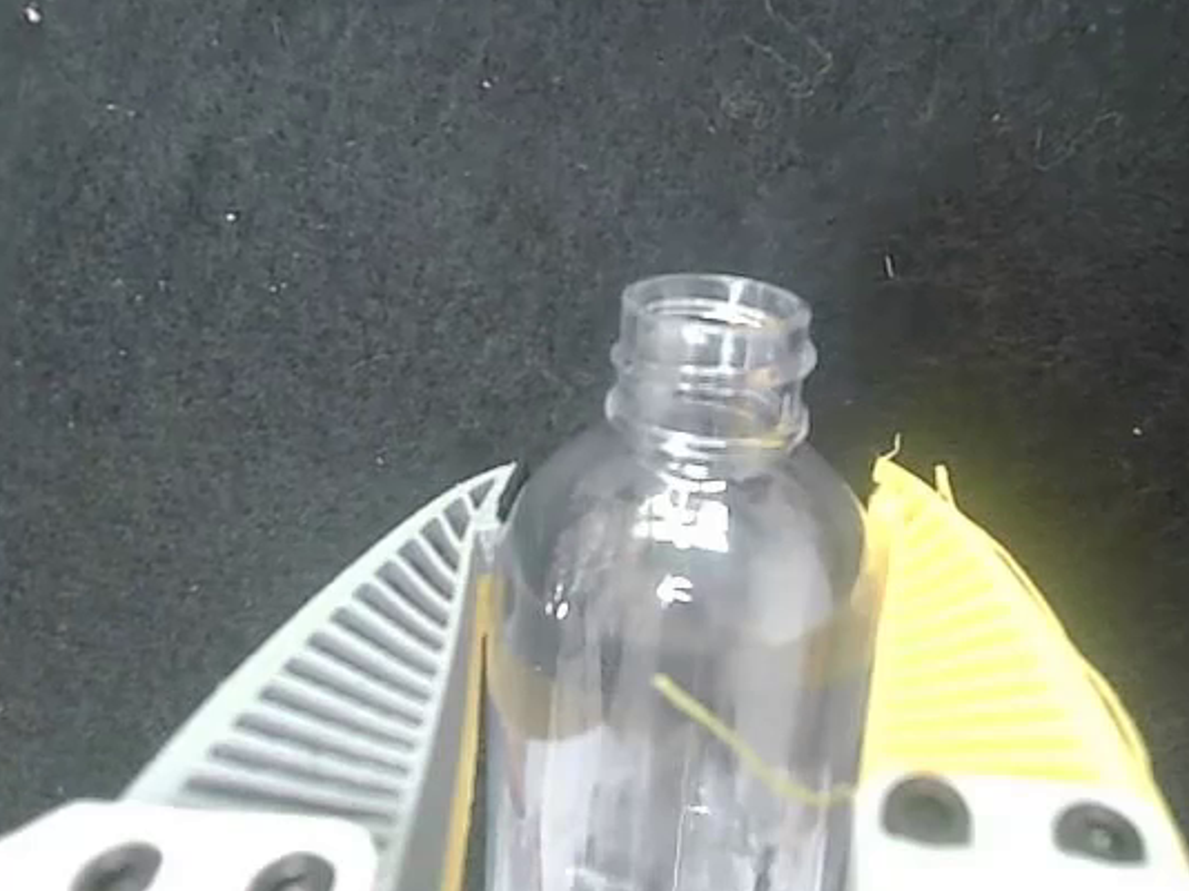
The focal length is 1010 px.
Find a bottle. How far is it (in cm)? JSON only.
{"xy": [686, 591], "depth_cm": 10.2}
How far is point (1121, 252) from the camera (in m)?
0.141
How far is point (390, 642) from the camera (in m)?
0.098
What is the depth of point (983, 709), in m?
0.092
